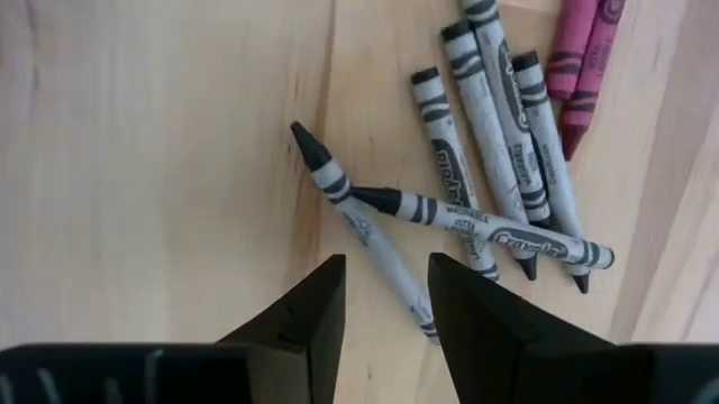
Input: Which horizontal direction does the maroon crayon at (575, 23) take toward the silver-grey crayon at (461, 44) in this image, right or left?
Output: left
Input: Determine whether the grey crayon at (495, 43) must move left or right to become horizontally centred in the image.
Output: left
